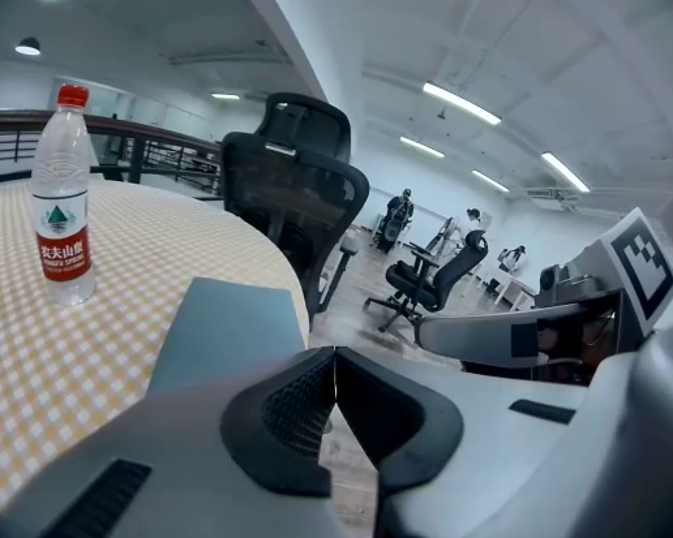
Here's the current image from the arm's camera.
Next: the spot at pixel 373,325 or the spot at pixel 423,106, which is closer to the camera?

spot at pixel 373,325

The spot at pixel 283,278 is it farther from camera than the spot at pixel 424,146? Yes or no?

No

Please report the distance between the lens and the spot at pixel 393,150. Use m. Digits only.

4.51

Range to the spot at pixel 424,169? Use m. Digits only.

4.52

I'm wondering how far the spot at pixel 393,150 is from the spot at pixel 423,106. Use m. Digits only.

1.53

